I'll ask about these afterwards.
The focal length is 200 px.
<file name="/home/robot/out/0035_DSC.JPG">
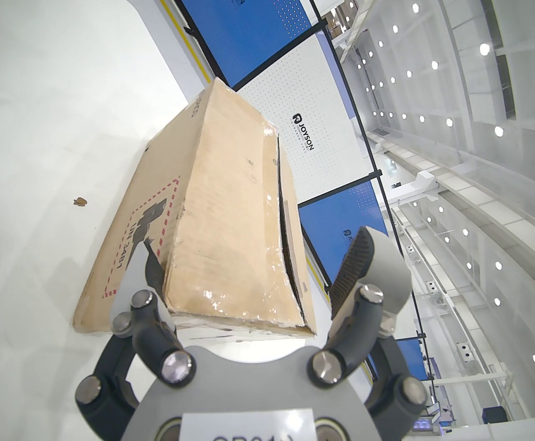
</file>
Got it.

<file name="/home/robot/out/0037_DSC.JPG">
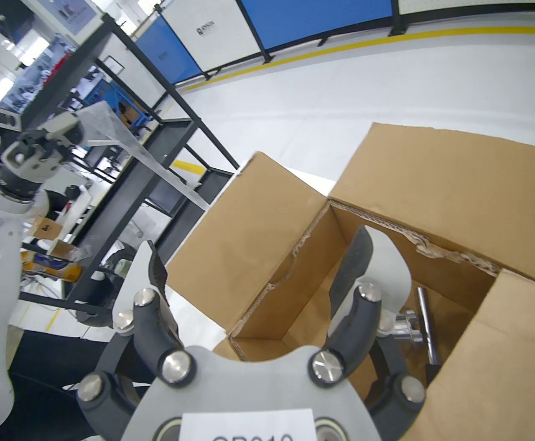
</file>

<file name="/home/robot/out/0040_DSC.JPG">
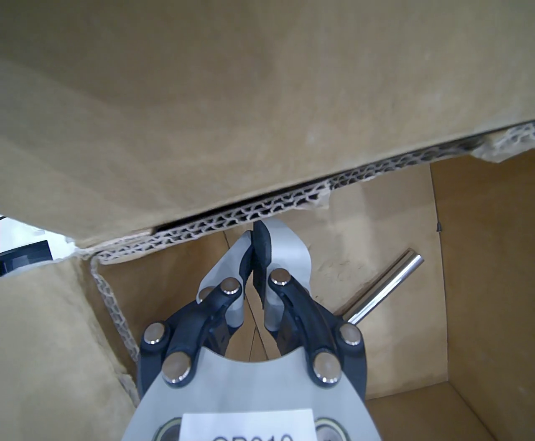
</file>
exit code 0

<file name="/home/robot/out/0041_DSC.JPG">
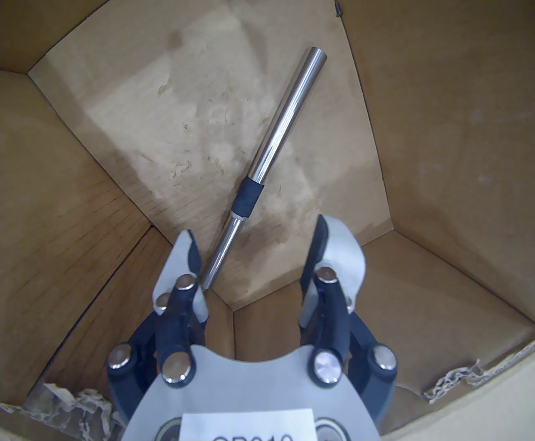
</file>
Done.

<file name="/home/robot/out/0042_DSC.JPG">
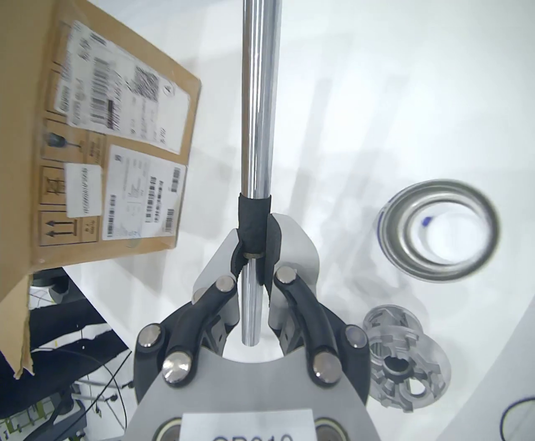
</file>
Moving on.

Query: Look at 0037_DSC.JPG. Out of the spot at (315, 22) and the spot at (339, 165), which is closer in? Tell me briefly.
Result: The spot at (339, 165) is in front.
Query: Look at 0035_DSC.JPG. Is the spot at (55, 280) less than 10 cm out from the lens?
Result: no
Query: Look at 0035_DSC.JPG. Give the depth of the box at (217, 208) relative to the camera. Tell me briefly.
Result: Somewhere near 18.0 cm.
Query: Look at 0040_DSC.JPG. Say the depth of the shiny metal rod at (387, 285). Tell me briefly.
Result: The shiny metal rod at (387, 285) sits about 21.8 cm away.
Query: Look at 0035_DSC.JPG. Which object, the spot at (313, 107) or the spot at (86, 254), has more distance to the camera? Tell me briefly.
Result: The spot at (313, 107) is the farther one.
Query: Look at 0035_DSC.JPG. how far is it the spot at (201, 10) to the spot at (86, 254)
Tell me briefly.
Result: It's about 266.7 cm.
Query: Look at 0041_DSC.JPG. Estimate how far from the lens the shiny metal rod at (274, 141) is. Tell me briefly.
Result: It's about 16.4 cm away.
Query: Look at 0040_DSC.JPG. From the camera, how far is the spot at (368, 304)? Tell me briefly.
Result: The depth is 22.3 cm.
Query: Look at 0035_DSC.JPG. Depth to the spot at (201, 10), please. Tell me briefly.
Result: 179.5 cm, roughly.
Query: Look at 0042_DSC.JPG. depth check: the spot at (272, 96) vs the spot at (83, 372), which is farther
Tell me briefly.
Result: The spot at (83, 372) is further.
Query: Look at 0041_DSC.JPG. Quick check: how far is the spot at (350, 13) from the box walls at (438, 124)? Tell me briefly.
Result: They're about 10.3 cm apart.
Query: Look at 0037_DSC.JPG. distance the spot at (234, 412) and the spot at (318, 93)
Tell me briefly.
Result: I get 207.0 cm.
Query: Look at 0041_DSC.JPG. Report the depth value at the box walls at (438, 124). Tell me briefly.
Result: It's about 12.3 cm away.
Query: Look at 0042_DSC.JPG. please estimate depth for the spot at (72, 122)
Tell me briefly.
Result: About 15.7 cm from the camera.
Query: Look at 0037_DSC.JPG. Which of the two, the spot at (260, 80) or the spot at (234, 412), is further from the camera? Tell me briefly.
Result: Looks like the spot at (260, 80).
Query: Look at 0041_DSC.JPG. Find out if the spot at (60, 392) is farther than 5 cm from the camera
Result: yes
